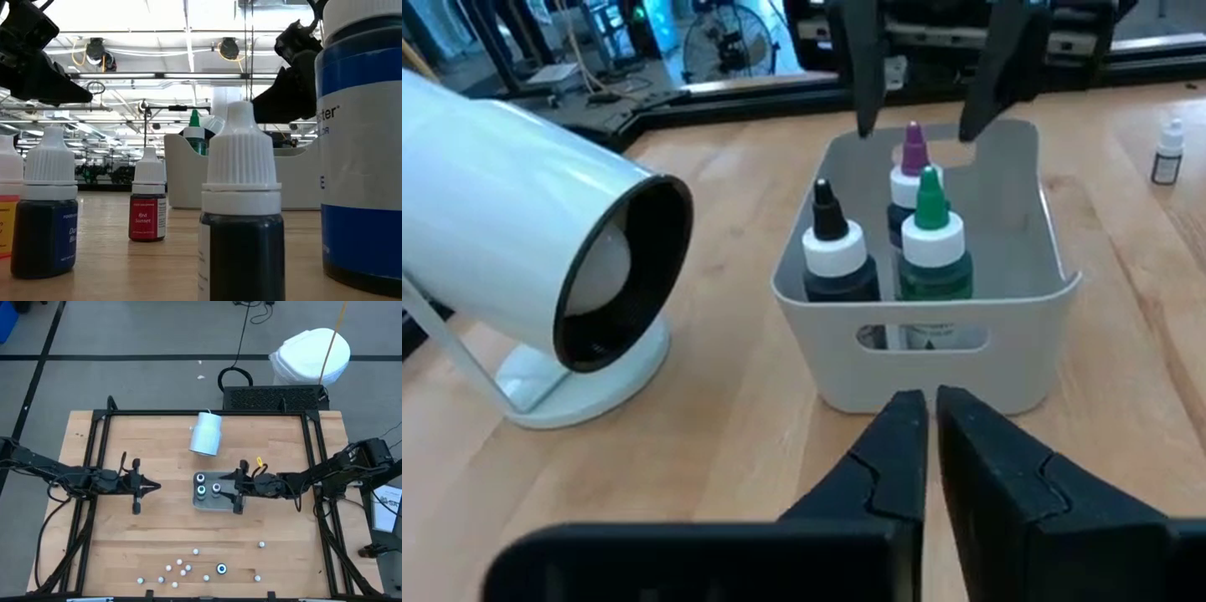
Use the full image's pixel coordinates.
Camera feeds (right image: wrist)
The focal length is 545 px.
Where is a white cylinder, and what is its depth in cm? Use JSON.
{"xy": [495, 218], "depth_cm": 21.6}
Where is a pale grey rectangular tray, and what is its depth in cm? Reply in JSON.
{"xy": [920, 318], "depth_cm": 21.9}
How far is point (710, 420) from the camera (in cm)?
28.6
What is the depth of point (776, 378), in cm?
30.3
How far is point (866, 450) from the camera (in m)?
0.076
